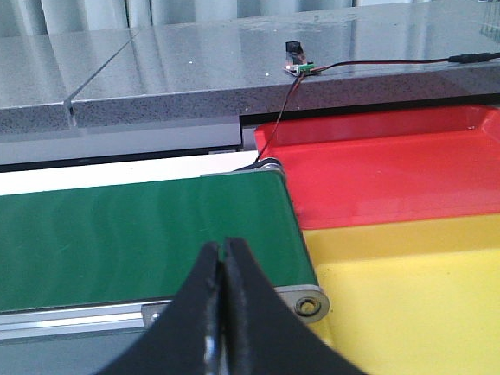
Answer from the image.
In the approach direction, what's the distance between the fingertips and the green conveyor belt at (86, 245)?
Looks like 179 millimetres.
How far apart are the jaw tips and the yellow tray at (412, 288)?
278 millimetres, roughly.
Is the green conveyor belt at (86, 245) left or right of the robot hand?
That's left.
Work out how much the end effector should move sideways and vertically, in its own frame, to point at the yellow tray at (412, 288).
Aligning the claw with the yellow tray at (412, 288) in the gripper's own frame takes 148 millimetres to the right and 145 millimetres down.
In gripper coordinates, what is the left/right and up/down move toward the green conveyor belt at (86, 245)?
You'd move 105 millimetres to the left and 104 millimetres down.
